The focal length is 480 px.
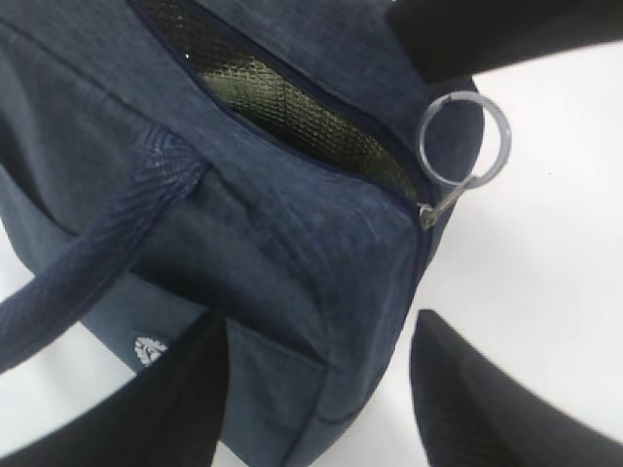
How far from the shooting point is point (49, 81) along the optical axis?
0.415 feet

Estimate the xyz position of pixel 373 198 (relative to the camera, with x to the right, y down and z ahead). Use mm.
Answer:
(18, -5, 137)

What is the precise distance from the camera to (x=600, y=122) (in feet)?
1.361

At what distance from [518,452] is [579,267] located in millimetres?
305

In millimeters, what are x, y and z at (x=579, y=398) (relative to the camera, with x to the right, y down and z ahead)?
(152, 103, 274)

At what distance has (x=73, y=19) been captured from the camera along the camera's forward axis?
0.129m

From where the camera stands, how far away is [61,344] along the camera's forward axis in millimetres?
268

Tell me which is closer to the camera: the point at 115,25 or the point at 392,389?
the point at 115,25

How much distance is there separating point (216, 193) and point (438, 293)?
226 mm

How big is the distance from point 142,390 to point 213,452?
0.031m

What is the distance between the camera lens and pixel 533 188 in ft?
1.195

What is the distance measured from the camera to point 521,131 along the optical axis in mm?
399

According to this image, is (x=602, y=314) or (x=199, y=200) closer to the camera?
(x=199, y=200)

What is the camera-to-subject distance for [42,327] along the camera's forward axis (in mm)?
115

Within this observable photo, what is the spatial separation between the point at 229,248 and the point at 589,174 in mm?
351

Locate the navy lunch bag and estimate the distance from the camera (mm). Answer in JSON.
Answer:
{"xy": [283, 234], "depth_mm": 112}

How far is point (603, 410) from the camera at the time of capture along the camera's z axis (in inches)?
10.68

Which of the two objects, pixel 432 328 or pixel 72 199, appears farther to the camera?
pixel 72 199
